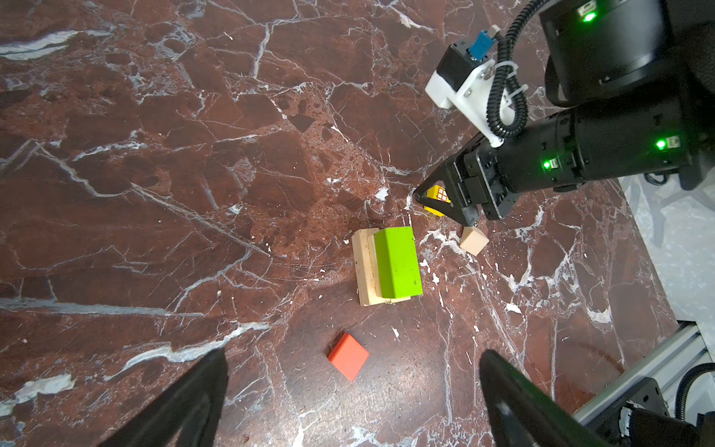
camera-to-glossy lime-green bar near (397, 263) distance	230 mm
depth at the surface at (286, 290)	262 mm
the surface at (498, 174)/the surface at (418, 300) farther from lens	The surface at (418, 300)
depth reading for the surface at (307, 115)	315 mm
camera range to the surface at (445, 213)	279 mm
depth at the surface at (162, 66)	270 mm
the surface at (206, 131) distance from viewpoint	270 mm
